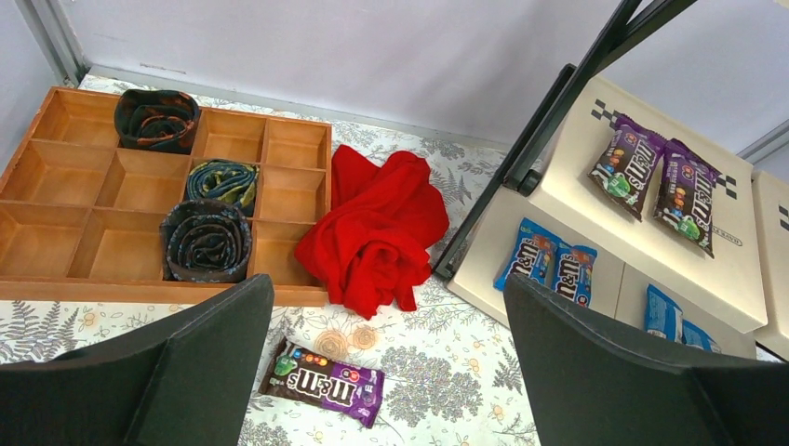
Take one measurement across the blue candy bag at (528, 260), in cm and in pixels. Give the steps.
Real size ≈ 5.9 cm
Edge pixels: (512, 253), (551, 271)
Size in the image = sqrt((551 - 512)^2 + (271 - 253)^2) = 43 px
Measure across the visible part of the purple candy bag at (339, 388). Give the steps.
Real size ≈ 12.6 cm
Edge pixels: (270, 365), (381, 402)
Size in the image = sqrt((381 - 270)^2 + (402 - 365)^2) = 117 px
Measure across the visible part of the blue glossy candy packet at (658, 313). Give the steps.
Real size ≈ 5.3 cm
Edge pixels: (645, 313), (681, 313)
Size in the image = 681 - 645 = 36 px
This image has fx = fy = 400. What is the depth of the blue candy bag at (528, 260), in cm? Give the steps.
Distance = focal length * real size / size in the image = 400 * 5.9 / 43 = 54.9 cm
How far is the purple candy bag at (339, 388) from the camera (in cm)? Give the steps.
Distance = focal length * real size / size in the image = 400 * 12.6 / 117 = 43.1 cm
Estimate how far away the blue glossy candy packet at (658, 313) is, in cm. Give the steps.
Distance = focal length * real size / size in the image = 400 * 5.3 / 36 = 58.9 cm
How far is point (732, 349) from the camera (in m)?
0.587
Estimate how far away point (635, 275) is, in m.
0.617
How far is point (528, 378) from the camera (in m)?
0.125
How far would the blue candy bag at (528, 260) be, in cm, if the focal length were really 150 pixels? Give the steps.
Distance = focal length * real size / size in the image = 150 * 5.9 / 43 = 20.6 cm
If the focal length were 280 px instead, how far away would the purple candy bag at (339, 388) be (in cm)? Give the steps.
Distance = focal length * real size / size in the image = 280 * 12.6 / 117 = 30.2 cm
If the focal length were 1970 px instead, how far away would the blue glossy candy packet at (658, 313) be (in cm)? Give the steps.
Distance = focal length * real size / size in the image = 1970 * 5.3 / 36 = 290.0 cm
